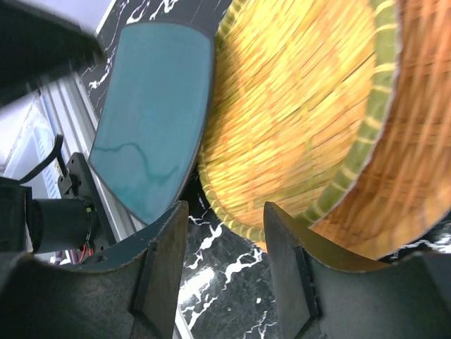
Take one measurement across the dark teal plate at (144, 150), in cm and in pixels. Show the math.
True size ≈ 17.7 cm
Edges: (129, 210), (177, 23)
Size in pixels = √((177 - 129)² + (210 - 23)²) = 193 px
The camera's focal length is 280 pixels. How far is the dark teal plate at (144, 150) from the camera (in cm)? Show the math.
Depth = focal length · true size / size in pixels = 280 · 17.7 / 193 = 25.7 cm
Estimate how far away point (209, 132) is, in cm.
22.6
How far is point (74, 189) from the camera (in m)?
0.371
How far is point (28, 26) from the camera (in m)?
0.098
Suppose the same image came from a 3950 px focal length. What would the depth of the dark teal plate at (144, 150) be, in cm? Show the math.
Depth = focal length · true size / size in pixels = 3950 · 17.7 / 193 = 362.3 cm
